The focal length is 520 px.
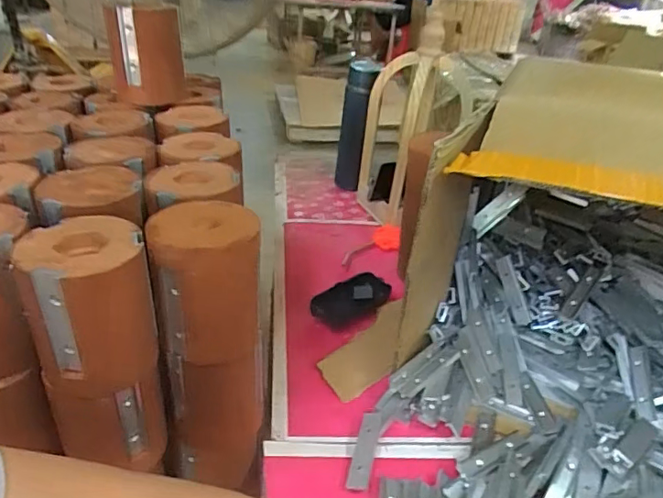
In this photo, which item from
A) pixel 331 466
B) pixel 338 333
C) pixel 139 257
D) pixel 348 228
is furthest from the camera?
pixel 348 228

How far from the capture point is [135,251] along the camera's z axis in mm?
333

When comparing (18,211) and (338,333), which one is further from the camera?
(338,333)

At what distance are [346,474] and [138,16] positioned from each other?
0.509 metres

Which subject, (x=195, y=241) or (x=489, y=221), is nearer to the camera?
(x=195, y=241)

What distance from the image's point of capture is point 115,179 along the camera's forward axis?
42.6cm

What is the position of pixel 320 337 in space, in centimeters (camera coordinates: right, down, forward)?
(-1.4, 10.5, 61.3)

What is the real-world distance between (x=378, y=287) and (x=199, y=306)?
1.122 ft

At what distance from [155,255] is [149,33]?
0.335 metres

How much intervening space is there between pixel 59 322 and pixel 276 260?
38.2cm

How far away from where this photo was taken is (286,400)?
0.529 metres

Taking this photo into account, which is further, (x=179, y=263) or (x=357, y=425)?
(x=357, y=425)

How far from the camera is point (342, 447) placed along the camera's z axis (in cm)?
48.6

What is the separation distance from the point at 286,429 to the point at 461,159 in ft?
0.979

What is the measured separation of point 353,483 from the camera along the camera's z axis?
0.446 metres

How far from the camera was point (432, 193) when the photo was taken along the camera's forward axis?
0.435 m

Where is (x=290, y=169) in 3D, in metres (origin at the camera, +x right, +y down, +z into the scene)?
(-0.082, -0.160, 1.047)

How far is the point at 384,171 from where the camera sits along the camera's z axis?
812 millimetres

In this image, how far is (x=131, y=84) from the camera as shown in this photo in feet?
1.956

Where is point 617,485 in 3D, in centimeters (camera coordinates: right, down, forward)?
(25.2, 20.8, 45.6)

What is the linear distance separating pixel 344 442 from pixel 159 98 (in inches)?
16.92

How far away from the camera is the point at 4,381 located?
1.172ft

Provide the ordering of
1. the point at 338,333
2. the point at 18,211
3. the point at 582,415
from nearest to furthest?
the point at 18,211
the point at 582,415
the point at 338,333
